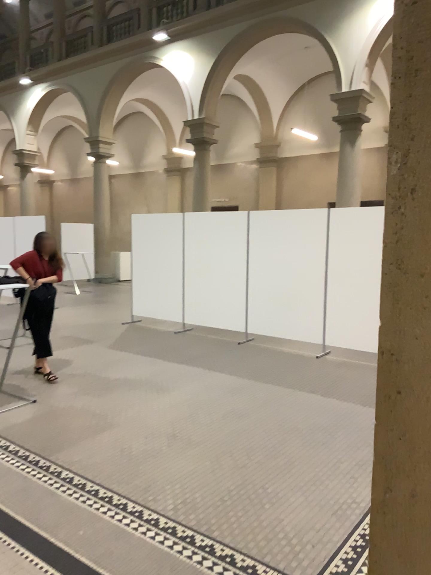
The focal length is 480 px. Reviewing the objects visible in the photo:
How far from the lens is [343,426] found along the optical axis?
3900 millimetres

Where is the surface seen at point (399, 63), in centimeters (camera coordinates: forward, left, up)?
(70, -27, 32)

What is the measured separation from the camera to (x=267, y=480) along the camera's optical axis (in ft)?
10.00

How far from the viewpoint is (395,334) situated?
2.36 feet

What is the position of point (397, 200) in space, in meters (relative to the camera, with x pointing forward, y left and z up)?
(0.71, -0.27, 0.12)

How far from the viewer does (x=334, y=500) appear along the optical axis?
110 inches

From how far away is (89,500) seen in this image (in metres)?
2.79

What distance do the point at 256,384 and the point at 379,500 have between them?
4.28 m

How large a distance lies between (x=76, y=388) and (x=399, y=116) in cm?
459

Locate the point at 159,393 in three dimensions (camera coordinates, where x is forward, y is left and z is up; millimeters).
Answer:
(4645, 535, -1084)

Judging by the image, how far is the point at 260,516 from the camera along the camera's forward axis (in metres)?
2.65

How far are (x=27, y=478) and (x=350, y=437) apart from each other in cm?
233

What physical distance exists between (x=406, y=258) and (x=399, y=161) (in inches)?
5.6

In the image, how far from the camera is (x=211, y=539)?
96.1 inches

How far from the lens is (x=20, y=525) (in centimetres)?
252

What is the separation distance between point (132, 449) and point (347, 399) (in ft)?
7.03

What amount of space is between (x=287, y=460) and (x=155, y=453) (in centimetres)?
93

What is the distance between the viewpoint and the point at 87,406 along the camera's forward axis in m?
4.30
